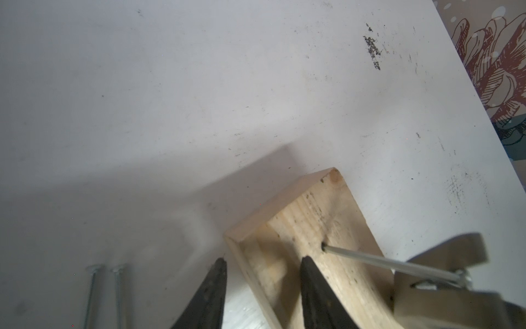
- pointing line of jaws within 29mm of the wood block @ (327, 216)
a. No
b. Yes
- a. No
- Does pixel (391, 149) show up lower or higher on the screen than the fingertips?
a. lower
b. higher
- b. higher
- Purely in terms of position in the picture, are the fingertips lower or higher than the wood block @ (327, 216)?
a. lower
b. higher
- a. lower
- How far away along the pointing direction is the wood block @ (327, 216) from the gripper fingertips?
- 0.022m
